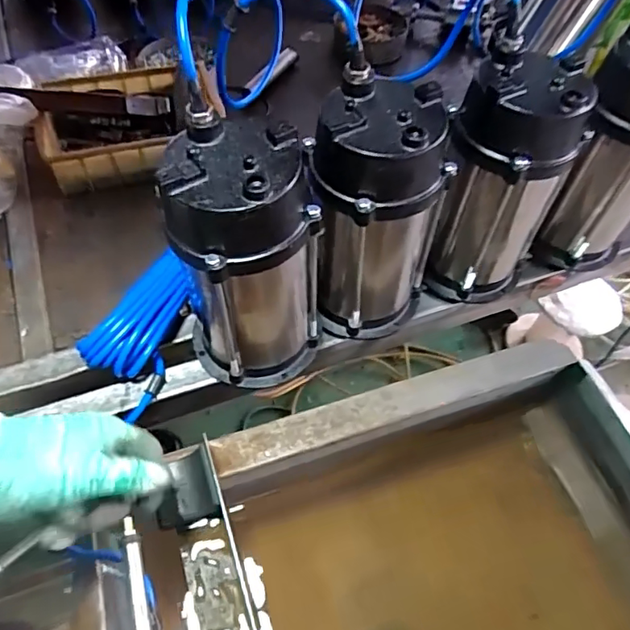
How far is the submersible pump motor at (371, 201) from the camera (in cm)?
55.3
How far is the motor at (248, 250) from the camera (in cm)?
51.0
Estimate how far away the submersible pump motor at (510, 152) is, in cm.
58.5
